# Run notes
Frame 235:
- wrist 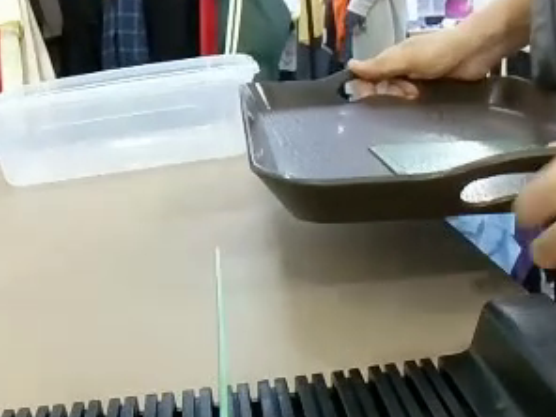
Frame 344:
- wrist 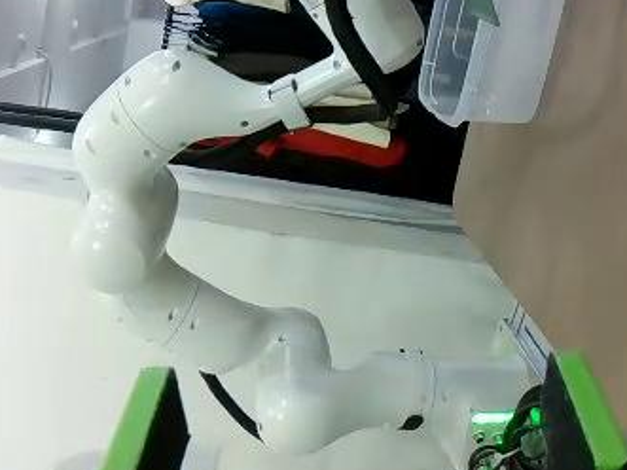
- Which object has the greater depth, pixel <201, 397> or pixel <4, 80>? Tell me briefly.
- That would be pixel <4, 80>.
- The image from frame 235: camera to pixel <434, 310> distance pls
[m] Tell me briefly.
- Estimated at 0.360 metres.
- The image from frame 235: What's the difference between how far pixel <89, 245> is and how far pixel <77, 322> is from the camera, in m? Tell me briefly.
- It's 0.139 metres farther away.
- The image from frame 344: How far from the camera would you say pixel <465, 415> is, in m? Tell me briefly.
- Somewhere near 0.932 metres.
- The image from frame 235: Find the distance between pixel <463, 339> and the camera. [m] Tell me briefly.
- It's 0.327 metres away.
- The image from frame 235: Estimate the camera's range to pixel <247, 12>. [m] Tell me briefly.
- Estimated at 1.869 metres.
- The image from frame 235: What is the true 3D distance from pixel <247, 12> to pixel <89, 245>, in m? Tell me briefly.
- 1.472 metres or so.
